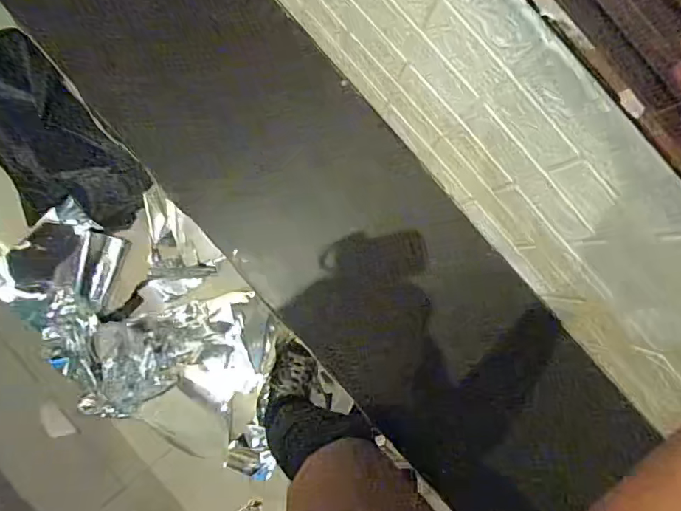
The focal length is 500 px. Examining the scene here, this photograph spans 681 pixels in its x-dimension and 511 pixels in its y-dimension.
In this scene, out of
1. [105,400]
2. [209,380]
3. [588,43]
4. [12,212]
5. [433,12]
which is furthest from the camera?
[12,212]

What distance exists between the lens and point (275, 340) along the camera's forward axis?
119.1cm

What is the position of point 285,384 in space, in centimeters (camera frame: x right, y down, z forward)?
(-13.2, 30.6, 118.2)

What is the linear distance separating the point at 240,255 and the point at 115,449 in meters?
0.684

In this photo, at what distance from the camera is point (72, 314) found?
1123 millimetres

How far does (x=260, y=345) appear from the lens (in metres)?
1.211

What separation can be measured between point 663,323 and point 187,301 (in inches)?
37.99

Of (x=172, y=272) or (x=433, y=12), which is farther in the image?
(x=172, y=272)

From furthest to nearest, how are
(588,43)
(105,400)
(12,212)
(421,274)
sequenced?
(12,212), (105,400), (421,274), (588,43)

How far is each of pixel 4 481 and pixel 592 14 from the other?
5.067 ft

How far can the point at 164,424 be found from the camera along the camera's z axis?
1.226 meters

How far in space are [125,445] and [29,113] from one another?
0.800 m

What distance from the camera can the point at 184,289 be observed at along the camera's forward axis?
118.9cm

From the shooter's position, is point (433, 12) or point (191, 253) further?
point (191, 253)

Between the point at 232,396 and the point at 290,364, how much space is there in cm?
17.0

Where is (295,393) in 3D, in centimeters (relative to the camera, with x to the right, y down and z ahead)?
(-10.7, 32.4, 117.0)

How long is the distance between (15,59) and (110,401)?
79.0 cm

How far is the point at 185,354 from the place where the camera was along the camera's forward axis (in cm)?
120.7

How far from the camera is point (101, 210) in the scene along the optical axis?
118.6cm

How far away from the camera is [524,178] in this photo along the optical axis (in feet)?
1.959

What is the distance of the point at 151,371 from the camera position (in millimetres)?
1158

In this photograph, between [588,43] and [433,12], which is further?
[433,12]

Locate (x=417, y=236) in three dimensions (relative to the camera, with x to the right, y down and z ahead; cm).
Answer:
(13.3, -3.2, 86.7)
